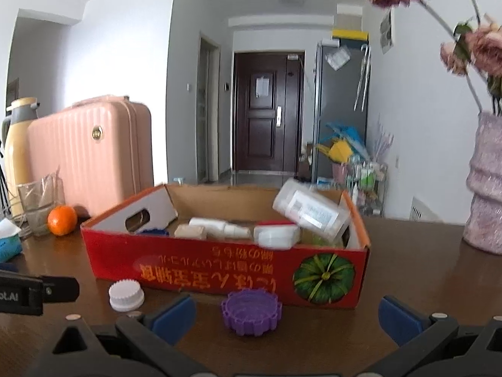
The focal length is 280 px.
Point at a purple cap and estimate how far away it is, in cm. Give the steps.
Pixel: (251, 312)
Edges: (221, 312), (281, 312)
Span in the image = 281 - 221 = 60 px
True span ≈ 5.3 cm
Depth = focal length * true span / span in the image = 280 * 5.3 / 60 = 24.7 cm
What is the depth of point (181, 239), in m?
0.259
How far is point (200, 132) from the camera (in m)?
3.495
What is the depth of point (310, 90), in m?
4.165
